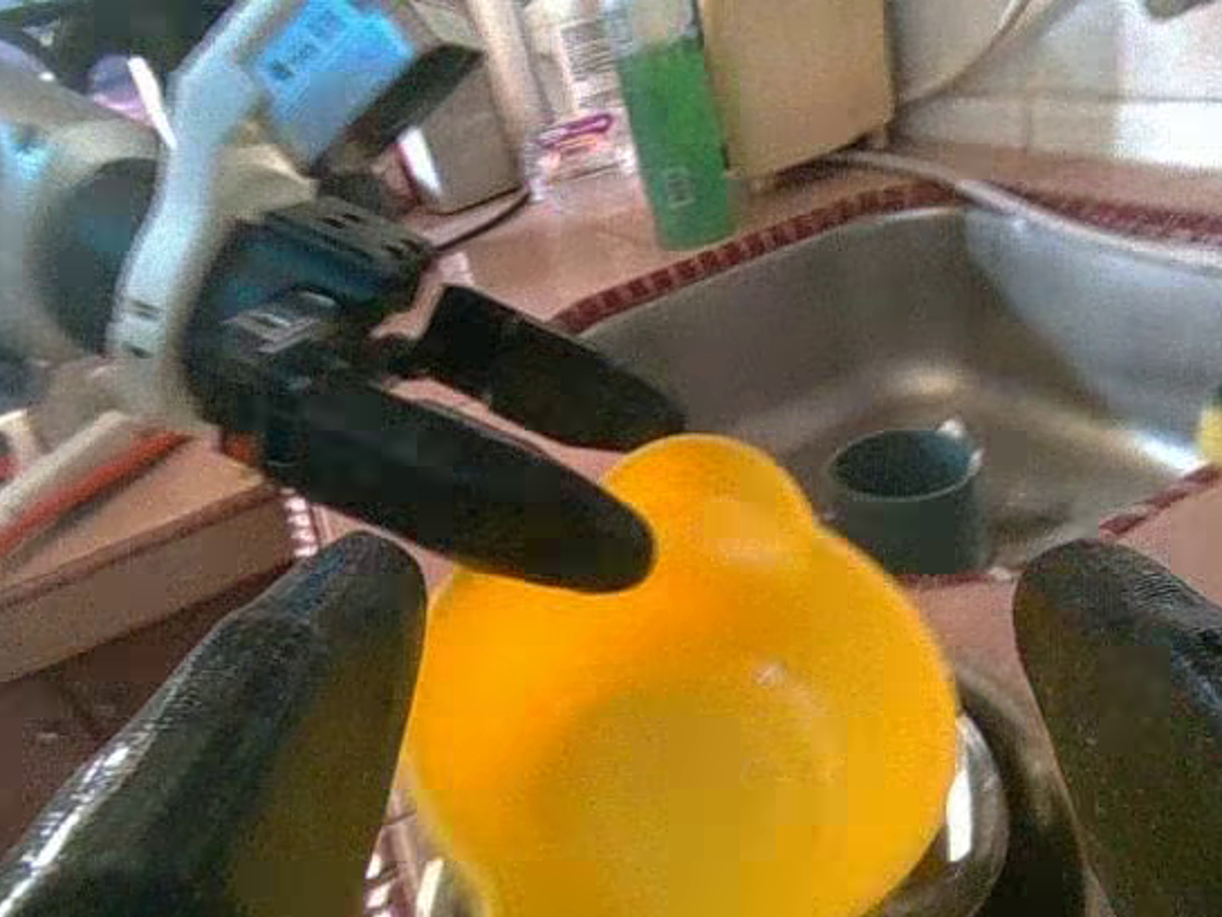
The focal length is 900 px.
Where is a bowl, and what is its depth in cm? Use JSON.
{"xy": [691, 718], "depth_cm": 20.6}
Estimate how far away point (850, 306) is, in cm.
67.5
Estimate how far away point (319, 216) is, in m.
0.189
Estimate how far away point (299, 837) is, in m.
0.066
